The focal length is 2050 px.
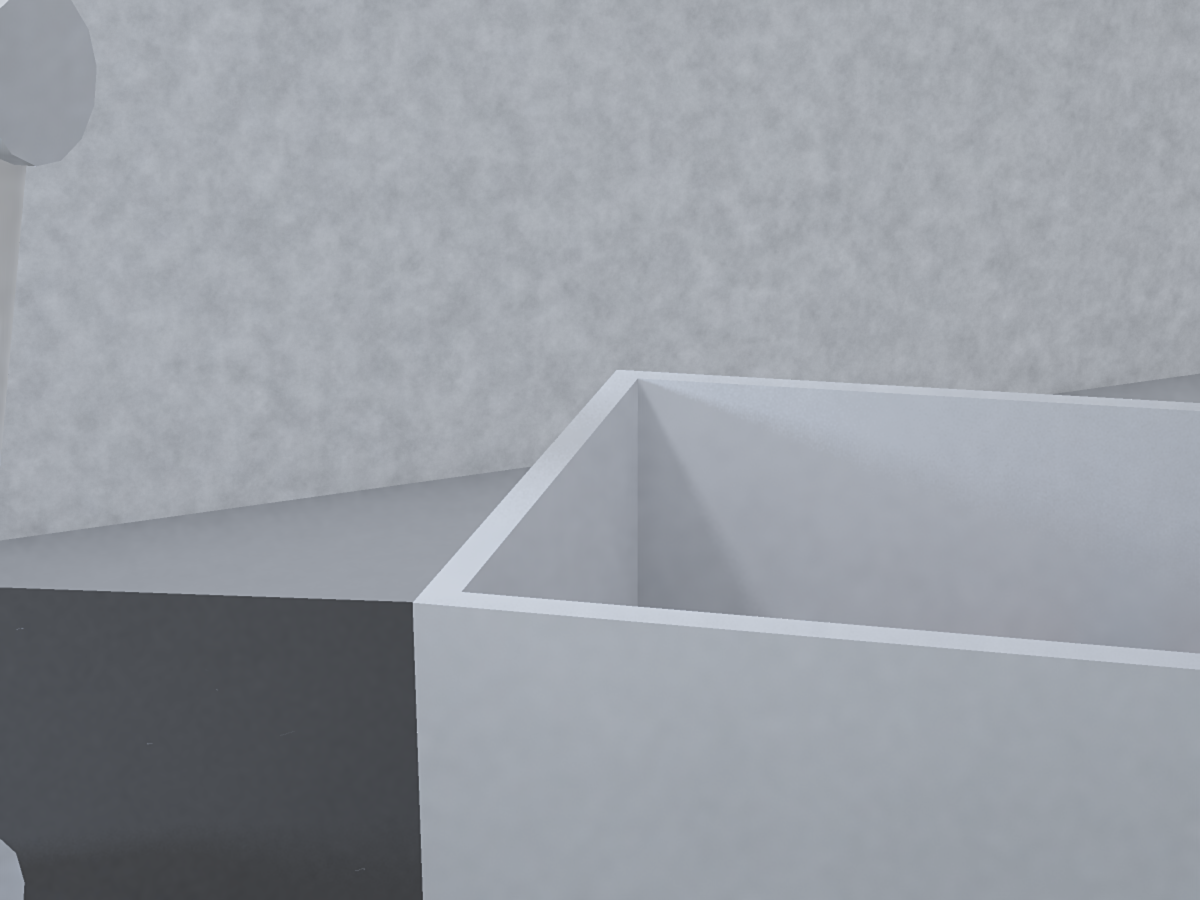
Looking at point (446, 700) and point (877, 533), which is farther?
point (877, 533)

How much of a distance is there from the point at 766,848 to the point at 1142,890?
0.119 meters

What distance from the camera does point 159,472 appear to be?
421.7 cm

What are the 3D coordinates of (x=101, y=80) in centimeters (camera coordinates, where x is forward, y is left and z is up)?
(395.5, 96.2, 71.3)

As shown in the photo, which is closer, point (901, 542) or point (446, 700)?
point (446, 700)

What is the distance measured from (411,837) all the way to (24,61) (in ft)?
1.503

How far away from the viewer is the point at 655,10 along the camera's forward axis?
4.388m

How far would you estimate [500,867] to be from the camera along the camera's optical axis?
696 millimetres

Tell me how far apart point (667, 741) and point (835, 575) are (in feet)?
0.958

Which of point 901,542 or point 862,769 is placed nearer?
point 862,769

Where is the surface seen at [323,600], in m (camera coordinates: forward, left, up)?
(1.274, 0.172, -0.094)

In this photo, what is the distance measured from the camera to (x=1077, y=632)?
92.4 cm

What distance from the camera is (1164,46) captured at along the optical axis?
16.268ft

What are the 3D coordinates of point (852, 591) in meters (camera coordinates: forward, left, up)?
(0.944, -0.116, -0.065)

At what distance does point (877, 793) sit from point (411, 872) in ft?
1.153

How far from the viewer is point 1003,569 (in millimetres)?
924

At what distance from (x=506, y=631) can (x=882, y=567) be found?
0.312 m

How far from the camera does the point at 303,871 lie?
0.949 metres

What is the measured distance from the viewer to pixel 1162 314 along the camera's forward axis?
518.2cm

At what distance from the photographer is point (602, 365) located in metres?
4.569

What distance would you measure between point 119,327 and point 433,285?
666 millimetres
